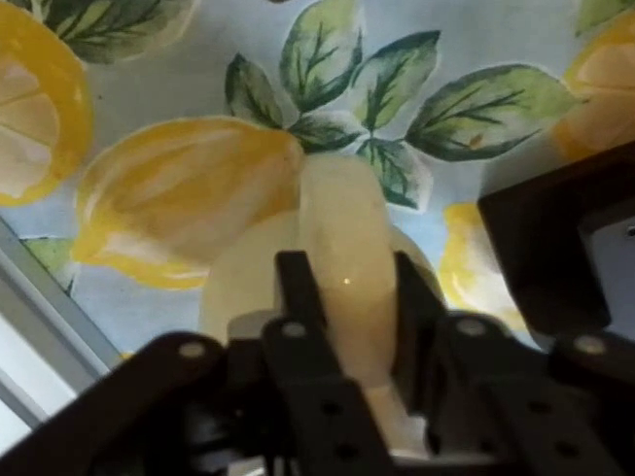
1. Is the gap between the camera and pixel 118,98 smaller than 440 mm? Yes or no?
yes
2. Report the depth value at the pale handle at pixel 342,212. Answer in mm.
approx. 162 mm
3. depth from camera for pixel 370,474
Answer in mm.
approx. 87 mm
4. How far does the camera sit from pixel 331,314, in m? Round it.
approx. 0.15 m
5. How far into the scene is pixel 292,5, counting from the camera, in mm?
approx. 215 mm
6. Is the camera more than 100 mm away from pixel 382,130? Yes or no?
yes
